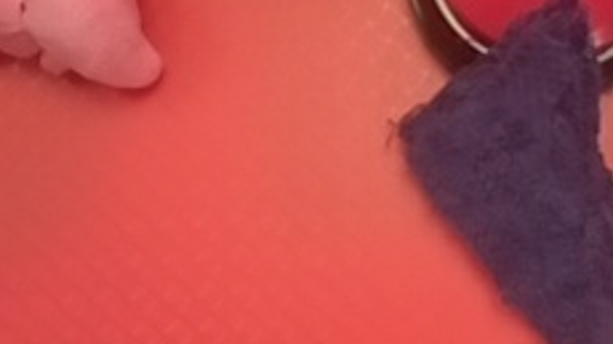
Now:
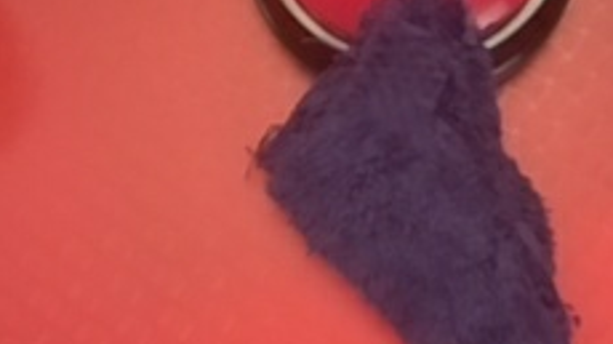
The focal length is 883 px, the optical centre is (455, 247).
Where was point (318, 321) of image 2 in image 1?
[428, 266]
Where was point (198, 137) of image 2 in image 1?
[349, 107]
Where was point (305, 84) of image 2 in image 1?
[444, 74]
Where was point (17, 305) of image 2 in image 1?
[186, 225]
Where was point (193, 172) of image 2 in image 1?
[341, 134]
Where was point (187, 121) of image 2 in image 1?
[342, 93]
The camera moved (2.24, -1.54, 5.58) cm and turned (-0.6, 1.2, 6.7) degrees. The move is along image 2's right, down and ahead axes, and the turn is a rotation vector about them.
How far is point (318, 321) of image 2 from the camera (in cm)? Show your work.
Match in image 1: (428, 266)
Lens distortion: small
Without the rotation = (428, 266) rotated by (0.6, -1.2, -6.7) degrees = (411, 261)
Parallax in x = 411 - 318 = 93 px
Pixels from centre = 411 - 455 = -44 px
Depth = (focal length * move right - pixels from centre * move ahead) / parallax = (883 * 2.24 - (-44) * 5.58) / 93 = (1977.92 - (-245.52)) / 93 = 2223.44 / 93 = 23.9 cm
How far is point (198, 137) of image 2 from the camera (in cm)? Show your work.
Match in image 1: (349, 107)
Lens distortion: small
Without the rotation = (349, 107) rotated by (0.6, -1.2, -6.7) degrees = (314, 112)
Parallax in x = 314 - 198 = 116 px
Pixels from centre = 314 - 455 = -141 px
Depth = (focal length * move right - pixels from centre * move ahead) / parallax = (883 * 2.24 - (-141) * 5.58) / 116 = (1977.92 - (-786.78)) / 116 = 2764.7 / 116 = 23.8 cm
